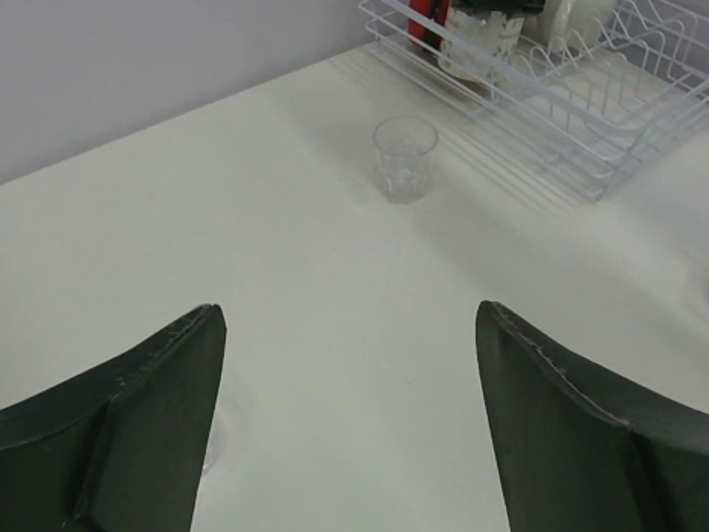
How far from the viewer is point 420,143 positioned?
23.40 inches

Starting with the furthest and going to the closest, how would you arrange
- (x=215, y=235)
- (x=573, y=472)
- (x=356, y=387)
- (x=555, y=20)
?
1. (x=555, y=20)
2. (x=215, y=235)
3. (x=356, y=387)
4. (x=573, y=472)

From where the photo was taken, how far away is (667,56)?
0.74 m

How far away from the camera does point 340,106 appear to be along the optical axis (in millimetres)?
720

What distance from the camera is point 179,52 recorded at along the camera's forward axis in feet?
2.20

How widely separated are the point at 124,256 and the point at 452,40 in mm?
418

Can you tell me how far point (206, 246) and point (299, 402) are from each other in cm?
19.5

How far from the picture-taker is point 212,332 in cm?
13.9

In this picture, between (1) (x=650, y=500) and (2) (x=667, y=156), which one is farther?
(2) (x=667, y=156)

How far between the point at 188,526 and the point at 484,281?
0.45 m

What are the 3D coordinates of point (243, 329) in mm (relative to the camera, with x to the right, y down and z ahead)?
(-97, 55, 518)

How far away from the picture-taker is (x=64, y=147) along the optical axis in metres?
0.66

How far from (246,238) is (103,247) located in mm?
142

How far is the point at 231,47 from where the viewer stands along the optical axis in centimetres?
70.2

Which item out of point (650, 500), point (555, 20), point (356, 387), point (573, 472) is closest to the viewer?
point (650, 500)

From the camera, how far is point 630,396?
8.7cm

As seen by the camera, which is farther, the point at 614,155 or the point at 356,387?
the point at 614,155

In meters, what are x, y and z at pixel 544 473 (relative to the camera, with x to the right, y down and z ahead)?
(0.031, 0.034, 0.098)

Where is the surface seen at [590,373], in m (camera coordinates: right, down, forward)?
(0.038, 0.017, 0.097)

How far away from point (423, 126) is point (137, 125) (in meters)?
0.35

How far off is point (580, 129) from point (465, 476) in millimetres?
436

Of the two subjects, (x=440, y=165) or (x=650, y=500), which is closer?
(x=650, y=500)

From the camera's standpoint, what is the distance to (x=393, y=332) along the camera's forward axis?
513mm
